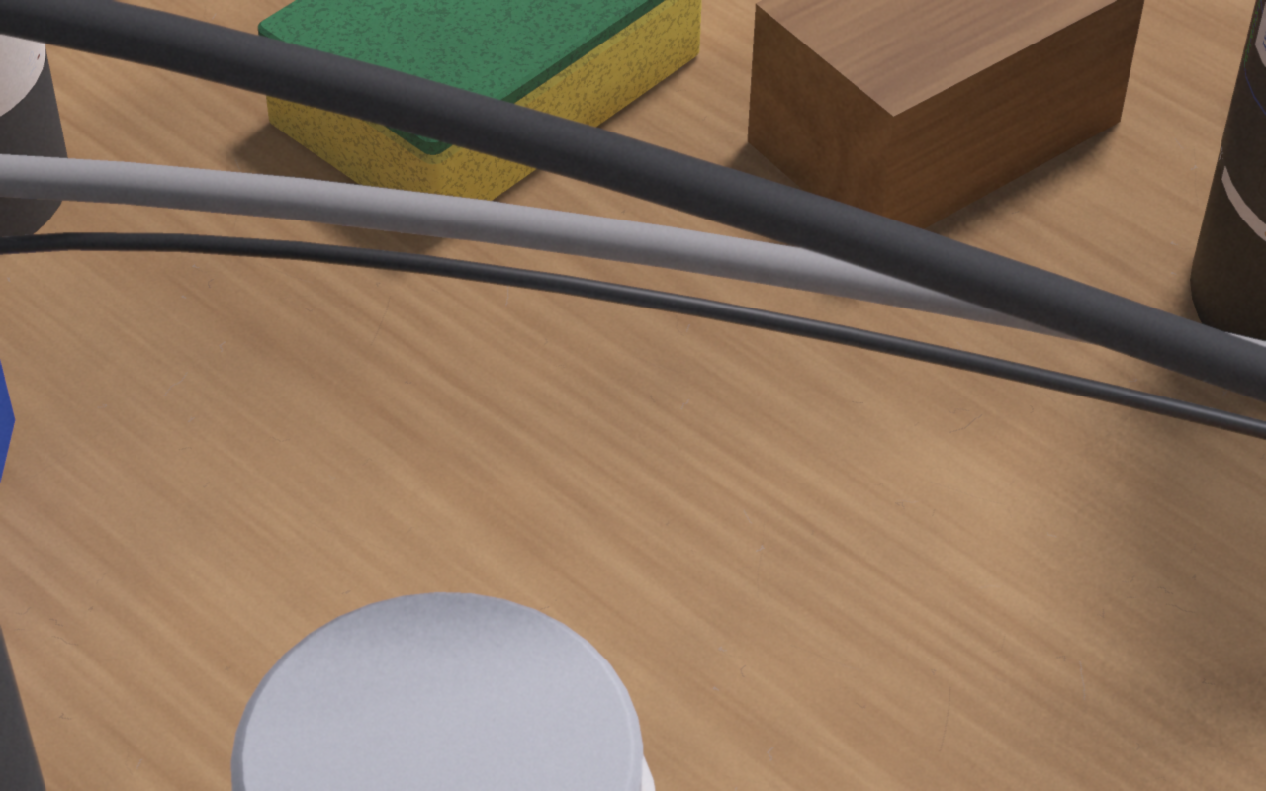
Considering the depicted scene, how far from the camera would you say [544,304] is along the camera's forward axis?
0.621 metres

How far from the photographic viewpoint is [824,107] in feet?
2.047

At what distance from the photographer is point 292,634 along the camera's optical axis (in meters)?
0.553

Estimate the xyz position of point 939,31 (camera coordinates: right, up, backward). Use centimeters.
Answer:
(7.4, 8.8, -62.2)

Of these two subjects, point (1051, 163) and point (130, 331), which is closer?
point (130, 331)

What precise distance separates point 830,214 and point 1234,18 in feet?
1.126

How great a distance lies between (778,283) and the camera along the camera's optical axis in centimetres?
44.5

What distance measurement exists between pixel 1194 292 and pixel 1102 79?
0.063 meters

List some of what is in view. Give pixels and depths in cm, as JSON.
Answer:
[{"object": "block", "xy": [932, 94], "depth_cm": 60.6}]

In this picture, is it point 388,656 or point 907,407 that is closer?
point 388,656

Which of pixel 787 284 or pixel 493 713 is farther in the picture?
pixel 787 284

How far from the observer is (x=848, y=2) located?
629 millimetres

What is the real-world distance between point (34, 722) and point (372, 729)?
0.167 metres

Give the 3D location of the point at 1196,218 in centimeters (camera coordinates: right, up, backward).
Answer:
(14.1, 4.4, -64.5)

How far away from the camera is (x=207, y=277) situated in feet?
2.054

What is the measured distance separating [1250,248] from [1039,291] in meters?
0.207

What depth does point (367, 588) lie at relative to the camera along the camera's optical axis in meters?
0.562

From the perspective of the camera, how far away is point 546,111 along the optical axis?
0.640 m
